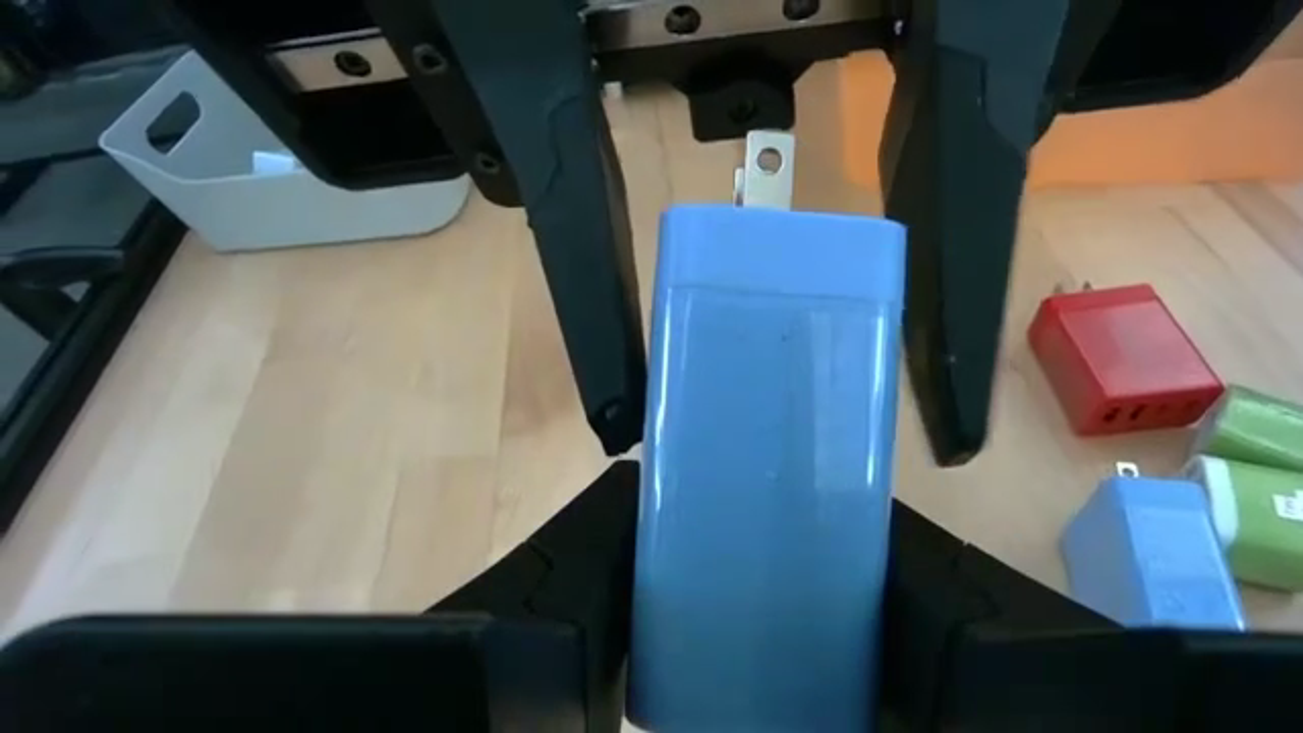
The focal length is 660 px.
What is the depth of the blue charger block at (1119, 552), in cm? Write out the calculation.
Physical span ≈ 4.9 cm
Opposite edges: (1063, 552), (1222, 552)
Apparent span = 1222 - 1063 = 159 px
Distance from the camera = focal length * physical span / apparent span = 660 * 4.9 / 159 = 20.3 cm
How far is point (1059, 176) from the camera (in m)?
0.35
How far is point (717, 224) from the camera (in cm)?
7.0
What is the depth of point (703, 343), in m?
0.07
